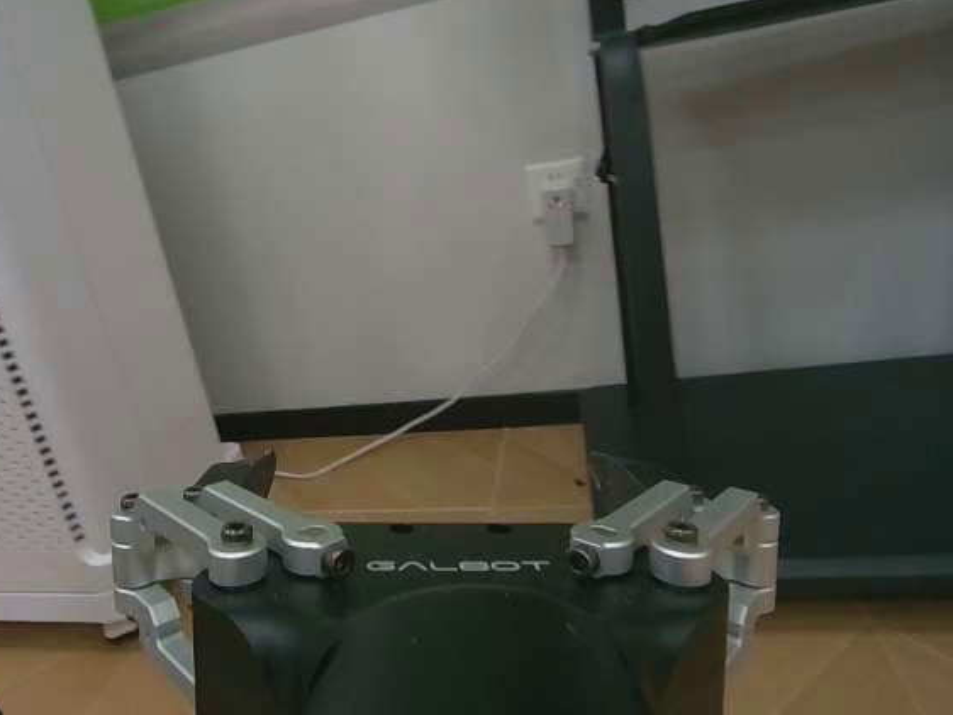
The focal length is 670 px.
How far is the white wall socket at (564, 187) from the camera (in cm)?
94.2
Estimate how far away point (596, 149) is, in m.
0.96
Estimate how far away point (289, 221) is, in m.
1.11
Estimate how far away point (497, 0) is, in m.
0.92
